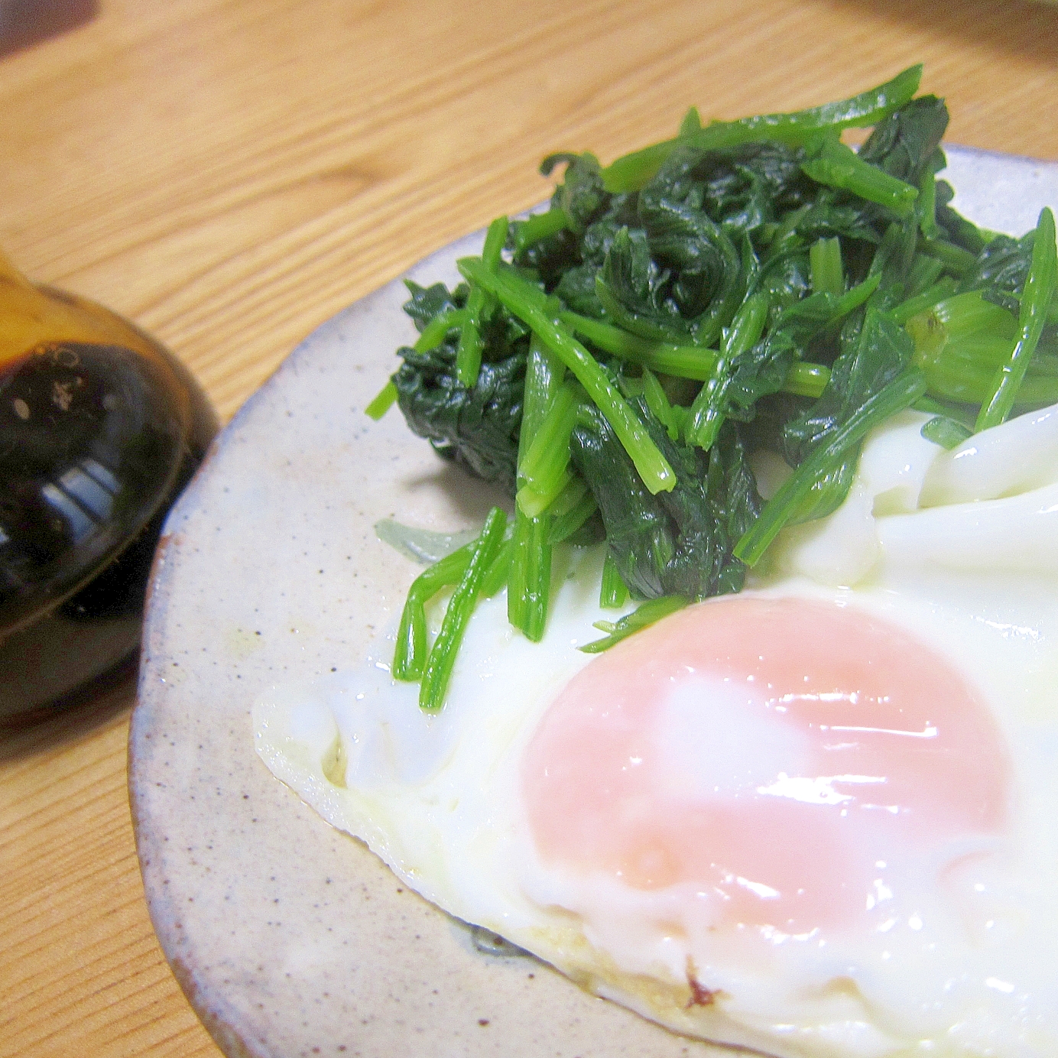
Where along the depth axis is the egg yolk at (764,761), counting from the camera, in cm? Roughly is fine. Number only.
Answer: 11
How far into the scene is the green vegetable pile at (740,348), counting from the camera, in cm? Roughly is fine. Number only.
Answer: 12
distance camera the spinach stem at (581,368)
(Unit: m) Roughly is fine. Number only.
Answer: 0.13
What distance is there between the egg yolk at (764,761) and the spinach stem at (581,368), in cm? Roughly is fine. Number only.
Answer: 4
